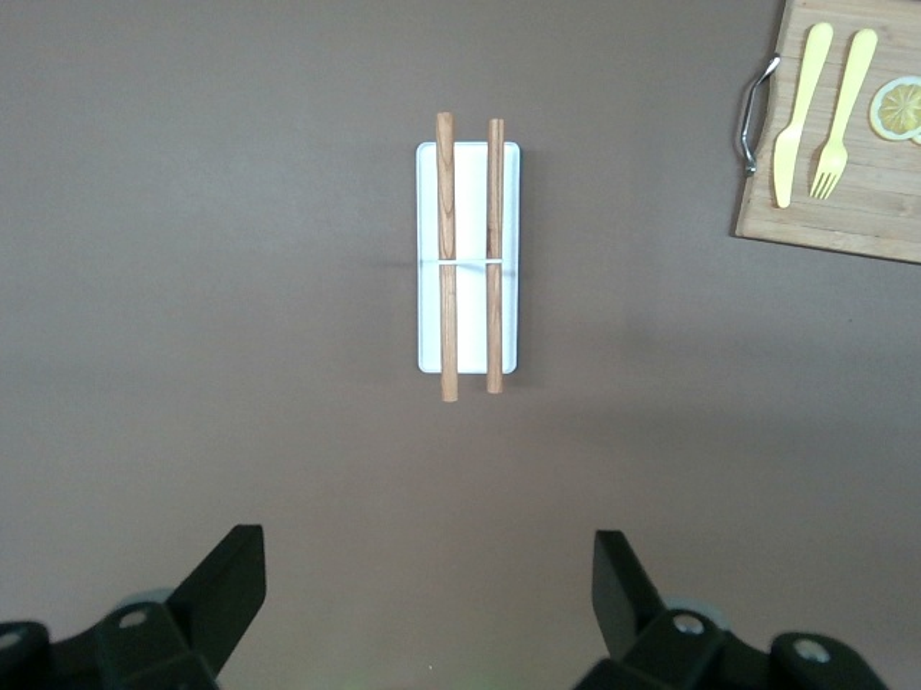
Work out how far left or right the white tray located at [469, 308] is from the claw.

It comes to 1.5 centimetres to the right.

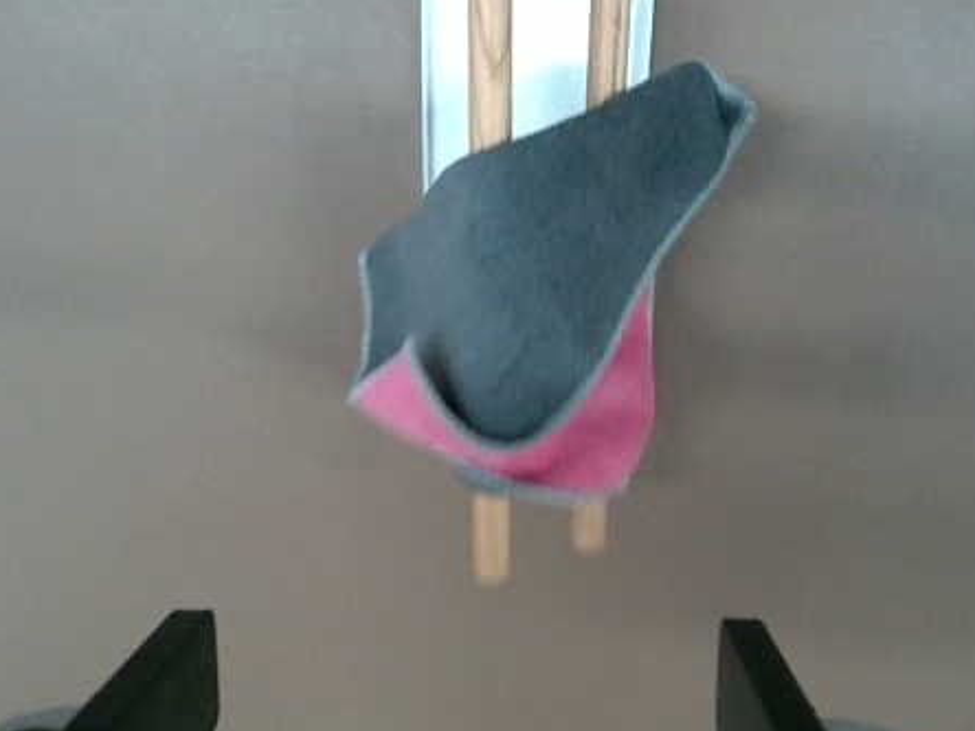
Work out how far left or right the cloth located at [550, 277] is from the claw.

It comes to 2.0 centimetres to the right.

